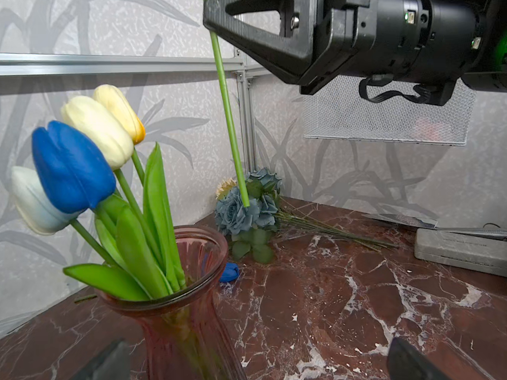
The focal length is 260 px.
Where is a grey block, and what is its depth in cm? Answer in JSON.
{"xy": [493, 257], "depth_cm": 46.0}
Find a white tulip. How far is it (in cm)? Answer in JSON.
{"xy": [46, 219], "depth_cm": 16.5}
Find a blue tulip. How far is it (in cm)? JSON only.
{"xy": [76, 177], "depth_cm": 12.7}
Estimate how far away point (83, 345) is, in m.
0.406
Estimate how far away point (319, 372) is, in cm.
34.0
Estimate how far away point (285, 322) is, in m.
0.414
